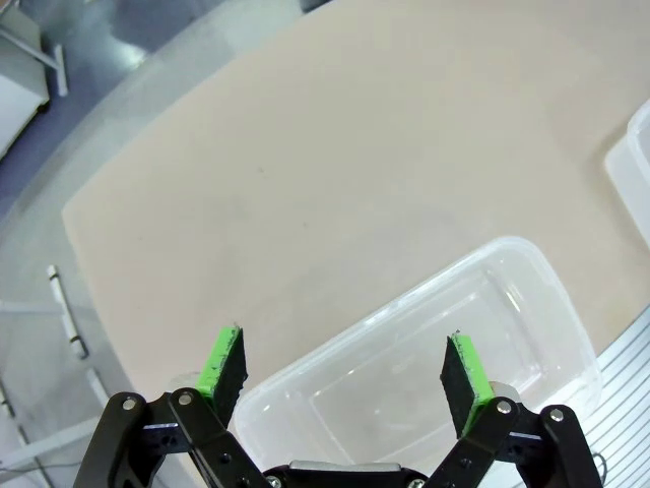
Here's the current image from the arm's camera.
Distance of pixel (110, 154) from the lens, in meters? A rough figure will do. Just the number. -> 1.48
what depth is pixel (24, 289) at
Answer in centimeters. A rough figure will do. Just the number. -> 153
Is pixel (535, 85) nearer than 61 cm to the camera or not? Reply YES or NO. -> YES.
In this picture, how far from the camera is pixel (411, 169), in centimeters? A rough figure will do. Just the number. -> 42
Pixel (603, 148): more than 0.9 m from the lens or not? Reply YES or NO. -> NO.
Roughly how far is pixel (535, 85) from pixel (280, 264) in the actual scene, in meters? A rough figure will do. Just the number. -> 0.41
